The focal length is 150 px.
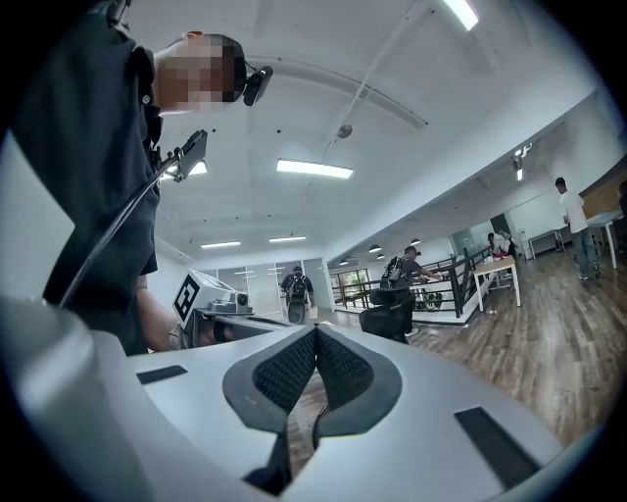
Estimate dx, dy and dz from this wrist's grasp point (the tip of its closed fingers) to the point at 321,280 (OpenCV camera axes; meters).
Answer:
(0.230, 1.020, 5.588)

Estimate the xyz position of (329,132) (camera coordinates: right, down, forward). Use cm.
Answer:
(23.6, -209.2, 216.7)

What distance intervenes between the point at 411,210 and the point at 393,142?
1401 millimetres

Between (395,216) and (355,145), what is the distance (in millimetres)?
1624

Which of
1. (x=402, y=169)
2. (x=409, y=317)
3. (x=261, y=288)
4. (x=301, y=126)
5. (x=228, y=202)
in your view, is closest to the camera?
(x=409, y=317)

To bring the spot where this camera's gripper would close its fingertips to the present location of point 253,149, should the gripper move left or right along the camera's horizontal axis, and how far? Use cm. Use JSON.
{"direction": "left", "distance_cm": 112.3}

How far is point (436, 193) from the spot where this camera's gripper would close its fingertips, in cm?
285.5

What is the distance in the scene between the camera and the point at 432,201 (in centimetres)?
206.3

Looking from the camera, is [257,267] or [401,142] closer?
[401,142]

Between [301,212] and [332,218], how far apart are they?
1.209 m

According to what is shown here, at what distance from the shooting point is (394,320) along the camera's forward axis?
1.038 m

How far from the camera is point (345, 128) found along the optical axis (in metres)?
1.393

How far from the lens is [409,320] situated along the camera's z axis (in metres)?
1.149

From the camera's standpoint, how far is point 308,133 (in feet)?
7.050

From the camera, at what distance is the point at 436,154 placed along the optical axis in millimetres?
1773

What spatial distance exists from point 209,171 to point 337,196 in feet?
10.562

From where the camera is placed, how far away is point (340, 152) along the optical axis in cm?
259.8

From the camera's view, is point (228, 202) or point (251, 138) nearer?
point (251, 138)

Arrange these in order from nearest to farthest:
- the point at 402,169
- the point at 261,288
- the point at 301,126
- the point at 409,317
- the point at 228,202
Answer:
the point at 409,317 < the point at 301,126 < the point at 402,169 < the point at 228,202 < the point at 261,288

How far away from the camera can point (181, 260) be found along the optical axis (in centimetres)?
433.0

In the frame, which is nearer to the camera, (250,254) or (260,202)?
(260,202)

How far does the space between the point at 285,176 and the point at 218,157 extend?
142.9 centimetres

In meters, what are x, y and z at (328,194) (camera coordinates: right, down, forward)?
(0.345, -1.607, 3.911)

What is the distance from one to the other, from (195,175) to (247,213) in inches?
73.52

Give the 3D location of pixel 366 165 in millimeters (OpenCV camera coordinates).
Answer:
(1139, -1975, 2961)

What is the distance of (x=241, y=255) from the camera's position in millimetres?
5099

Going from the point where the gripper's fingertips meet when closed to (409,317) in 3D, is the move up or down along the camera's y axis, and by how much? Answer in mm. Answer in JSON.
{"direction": "down", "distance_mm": 501}
